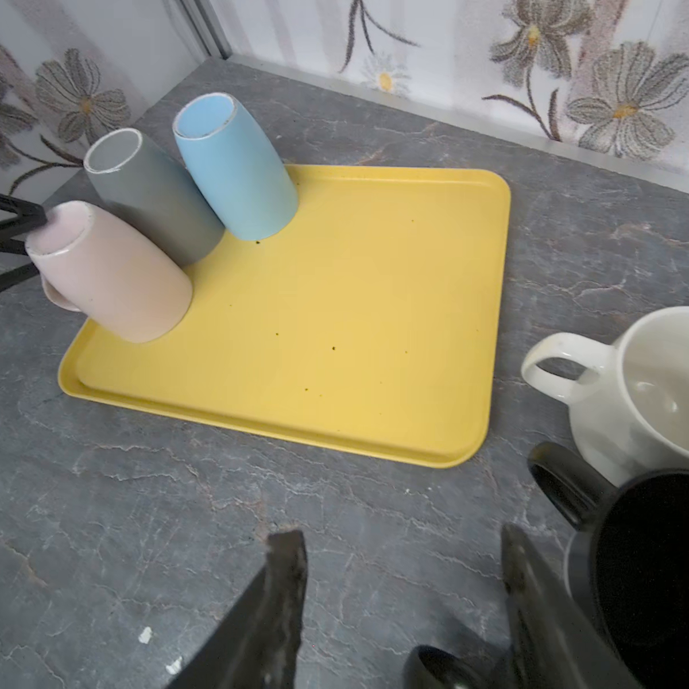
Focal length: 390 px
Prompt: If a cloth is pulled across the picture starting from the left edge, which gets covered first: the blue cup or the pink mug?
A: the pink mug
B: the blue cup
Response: A: the pink mug

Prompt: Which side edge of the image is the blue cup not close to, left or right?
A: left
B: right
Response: B: right

